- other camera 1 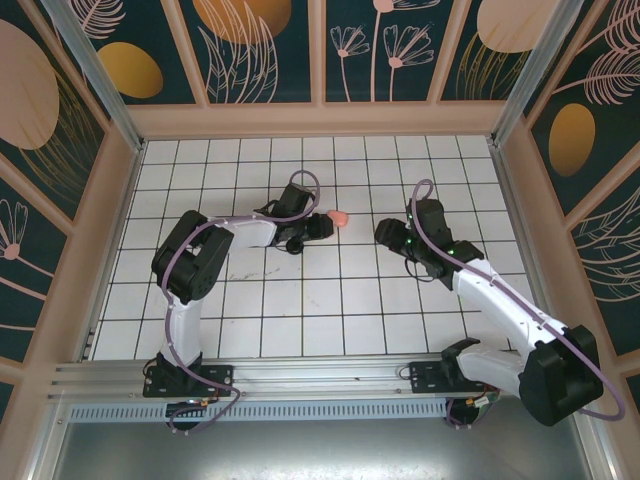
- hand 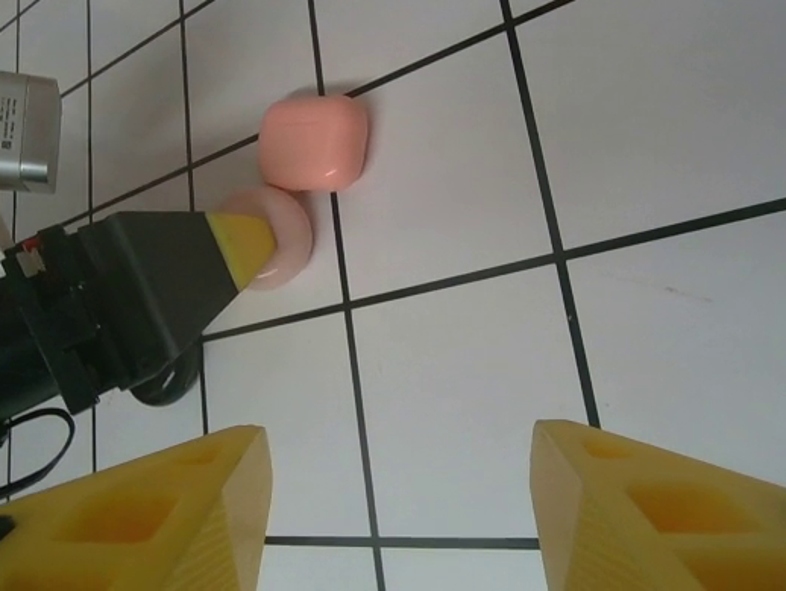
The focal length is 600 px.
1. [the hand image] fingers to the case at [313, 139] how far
0.199 meters
